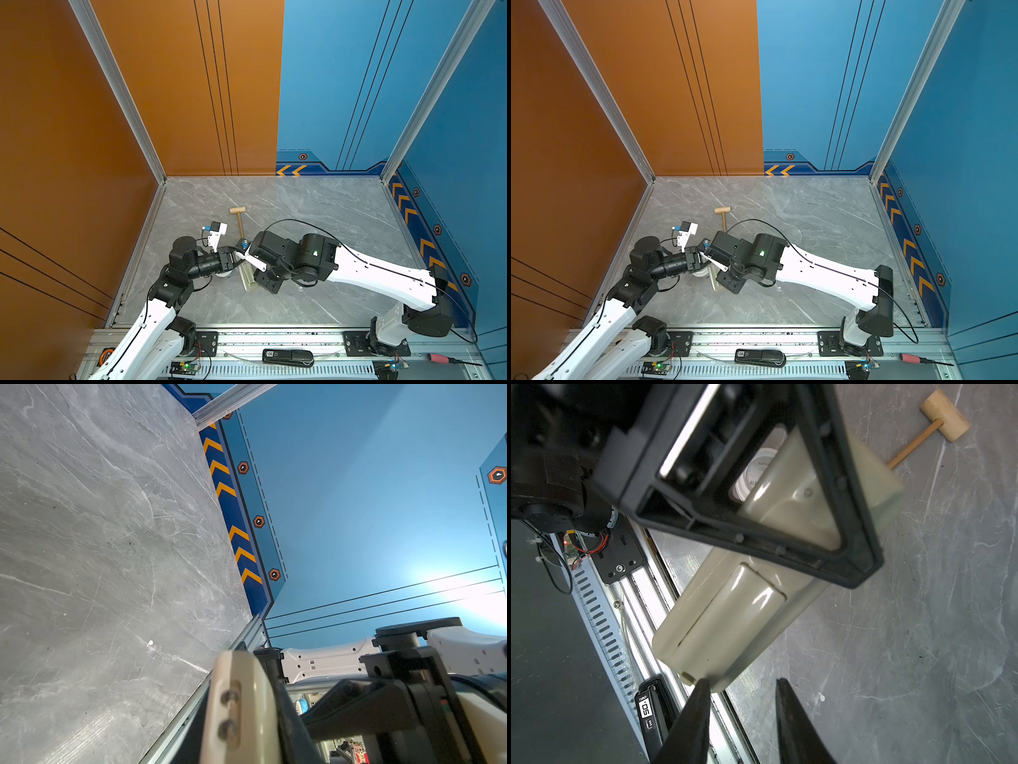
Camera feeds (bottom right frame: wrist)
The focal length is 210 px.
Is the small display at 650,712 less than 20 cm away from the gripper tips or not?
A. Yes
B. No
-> B
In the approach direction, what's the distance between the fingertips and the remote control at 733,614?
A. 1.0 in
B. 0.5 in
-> B
